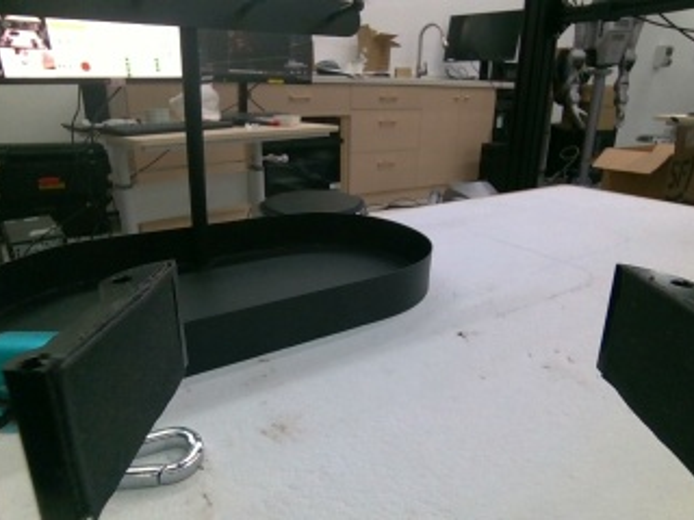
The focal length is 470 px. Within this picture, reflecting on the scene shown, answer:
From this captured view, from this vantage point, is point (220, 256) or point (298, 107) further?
point (298, 107)

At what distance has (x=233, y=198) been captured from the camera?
2.07m

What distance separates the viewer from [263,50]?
188.8cm

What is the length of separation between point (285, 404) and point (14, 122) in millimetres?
3034

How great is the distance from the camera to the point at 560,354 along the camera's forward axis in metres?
0.26

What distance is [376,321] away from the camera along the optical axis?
0.29m

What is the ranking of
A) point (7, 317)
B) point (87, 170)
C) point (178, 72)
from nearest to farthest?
point (7, 317), point (178, 72), point (87, 170)

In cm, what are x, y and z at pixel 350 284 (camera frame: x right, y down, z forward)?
(0.2, 1.4, 27.0)

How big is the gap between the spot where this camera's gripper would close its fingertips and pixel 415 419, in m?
0.12

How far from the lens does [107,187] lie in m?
2.51

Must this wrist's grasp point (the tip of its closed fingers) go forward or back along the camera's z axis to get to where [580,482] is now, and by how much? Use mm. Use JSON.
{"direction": "forward", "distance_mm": 61}

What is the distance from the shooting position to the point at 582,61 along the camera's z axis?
325.4 cm

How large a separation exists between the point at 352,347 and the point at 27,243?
152.0 cm

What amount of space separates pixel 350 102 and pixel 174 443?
288.8 centimetres

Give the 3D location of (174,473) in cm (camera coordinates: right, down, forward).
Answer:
(-6.4, 8.0, 17.4)

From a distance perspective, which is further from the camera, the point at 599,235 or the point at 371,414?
the point at 599,235

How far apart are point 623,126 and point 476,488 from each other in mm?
4471

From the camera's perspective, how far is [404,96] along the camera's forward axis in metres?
3.08

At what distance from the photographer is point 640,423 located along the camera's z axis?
205 millimetres

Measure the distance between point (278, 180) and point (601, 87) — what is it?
2.28 meters

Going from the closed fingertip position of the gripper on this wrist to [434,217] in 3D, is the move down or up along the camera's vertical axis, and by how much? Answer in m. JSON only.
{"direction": "up", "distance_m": 0.055}

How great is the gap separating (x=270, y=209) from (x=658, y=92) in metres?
3.82

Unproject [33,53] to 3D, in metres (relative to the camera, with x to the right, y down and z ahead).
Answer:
(-0.914, -0.604, 1.356)

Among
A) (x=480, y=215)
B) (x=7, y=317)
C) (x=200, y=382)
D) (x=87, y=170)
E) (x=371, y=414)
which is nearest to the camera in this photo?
(x=371, y=414)

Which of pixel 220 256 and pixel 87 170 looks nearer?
pixel 220 256

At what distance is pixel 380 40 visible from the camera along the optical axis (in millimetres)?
2953

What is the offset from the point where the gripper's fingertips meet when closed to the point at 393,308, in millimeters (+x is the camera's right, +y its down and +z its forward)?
(20, 23, 184)
